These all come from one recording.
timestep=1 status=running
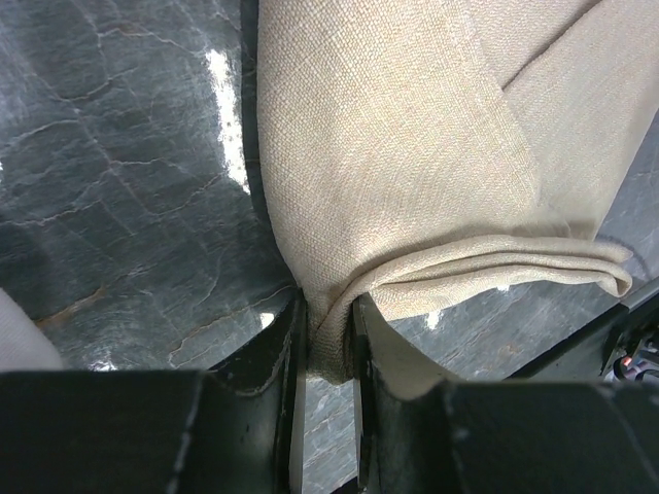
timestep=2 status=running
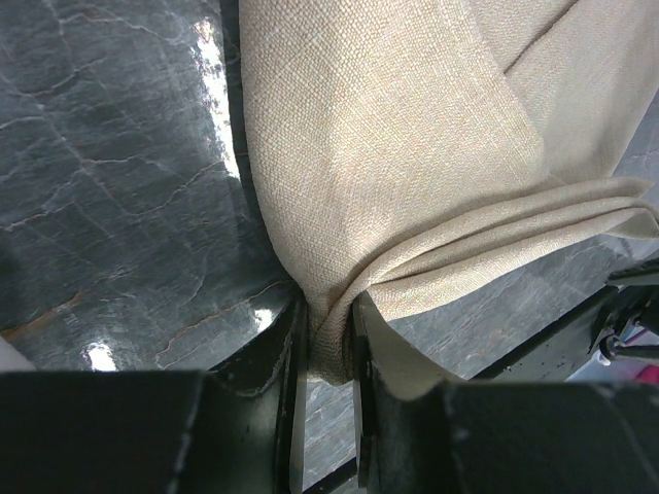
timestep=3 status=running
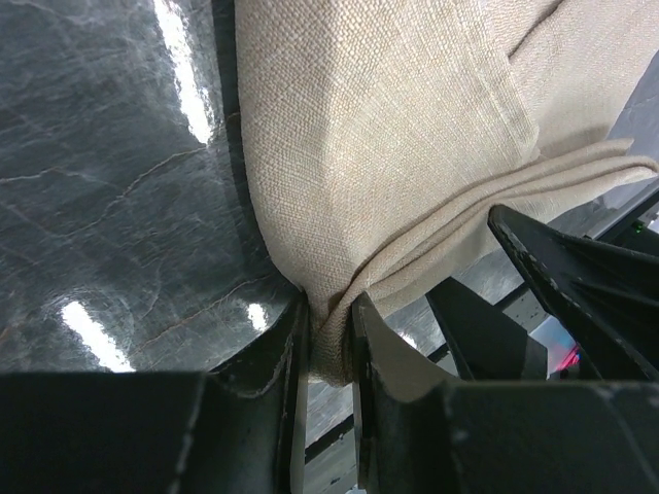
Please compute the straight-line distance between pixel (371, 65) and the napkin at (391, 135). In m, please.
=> Approximately 0.028 m.
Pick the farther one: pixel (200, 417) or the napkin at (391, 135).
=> The napkin at (391, 135) is more distant.
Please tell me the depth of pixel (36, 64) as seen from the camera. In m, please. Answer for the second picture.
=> About 0.081 m from the camera.
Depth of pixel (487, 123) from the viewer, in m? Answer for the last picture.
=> Maybe 0.160 m.
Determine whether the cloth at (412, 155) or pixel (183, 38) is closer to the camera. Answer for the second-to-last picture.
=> Pixel (183, 38).
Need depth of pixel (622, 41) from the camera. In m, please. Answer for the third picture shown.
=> 0.192 m, roughly.
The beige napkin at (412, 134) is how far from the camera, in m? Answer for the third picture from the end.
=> Looks like 0.147 m.
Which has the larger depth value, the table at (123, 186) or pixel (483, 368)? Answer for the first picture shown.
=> Pixel (483, 368).
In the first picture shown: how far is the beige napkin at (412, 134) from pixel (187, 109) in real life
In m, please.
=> Close to 0.079 m.
